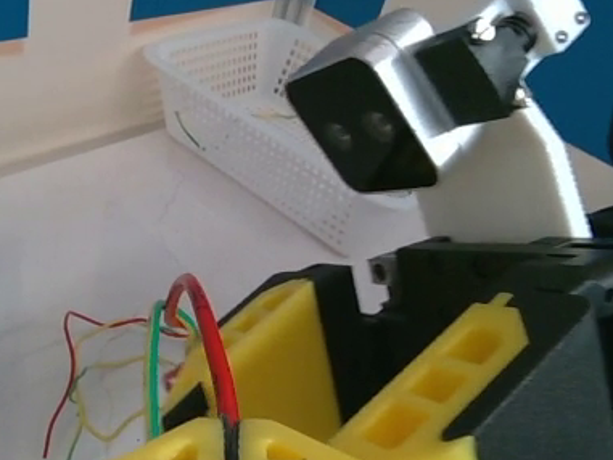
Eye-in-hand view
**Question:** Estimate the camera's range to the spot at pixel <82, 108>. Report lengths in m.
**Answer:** 0.678

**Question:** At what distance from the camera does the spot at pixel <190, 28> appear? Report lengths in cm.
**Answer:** 74.4

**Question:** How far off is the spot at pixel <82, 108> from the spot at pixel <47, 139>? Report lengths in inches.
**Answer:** 2.1

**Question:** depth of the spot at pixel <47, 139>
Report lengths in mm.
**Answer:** 661

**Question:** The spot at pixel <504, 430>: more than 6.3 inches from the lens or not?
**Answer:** Nope

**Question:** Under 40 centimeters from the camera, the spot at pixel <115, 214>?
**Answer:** Nope

